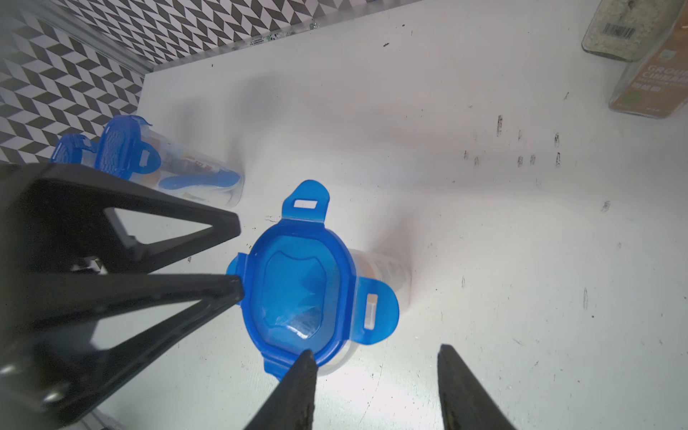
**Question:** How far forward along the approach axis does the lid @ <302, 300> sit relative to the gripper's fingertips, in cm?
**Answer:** 5 cm

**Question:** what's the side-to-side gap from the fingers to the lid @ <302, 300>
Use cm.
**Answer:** 4 cm to the left

